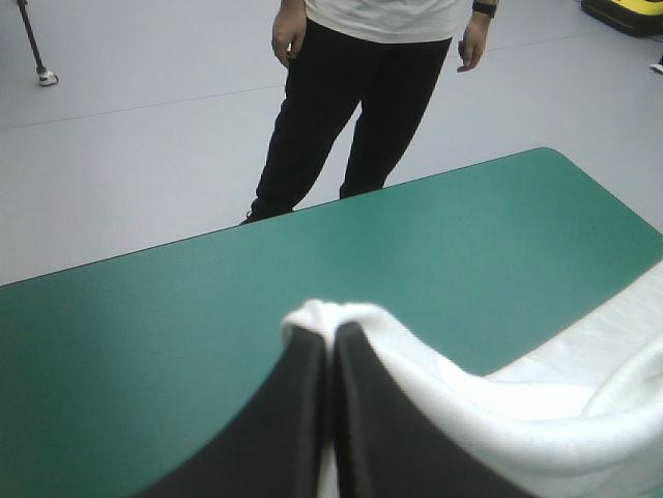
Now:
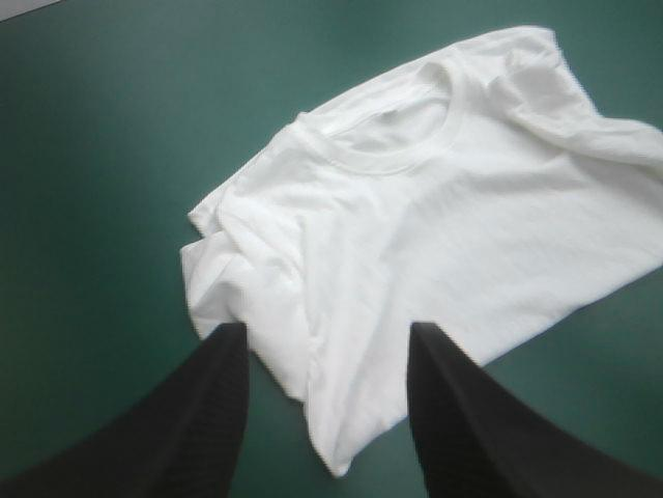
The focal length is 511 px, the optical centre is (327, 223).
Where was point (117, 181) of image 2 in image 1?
[120, 449]
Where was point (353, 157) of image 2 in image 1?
hidden
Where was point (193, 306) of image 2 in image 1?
out of view
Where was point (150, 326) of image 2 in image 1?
out of view
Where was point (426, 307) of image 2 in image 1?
out of view
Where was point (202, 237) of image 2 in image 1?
out of view
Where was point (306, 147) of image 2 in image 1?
hidden
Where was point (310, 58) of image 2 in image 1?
hidden
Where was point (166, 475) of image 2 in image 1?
on the gripper
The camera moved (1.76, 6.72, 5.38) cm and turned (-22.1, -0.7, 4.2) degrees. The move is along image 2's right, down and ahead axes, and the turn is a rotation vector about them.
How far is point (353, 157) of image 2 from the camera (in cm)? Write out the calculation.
Same point in image 1: hidden, so can't triangulate
Estimated depth ≈ 49.6 cm
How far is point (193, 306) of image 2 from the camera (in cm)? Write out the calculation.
Same point in image 1: out of view, so can't triangulate
Estimated depth ≈ 42.9 cm
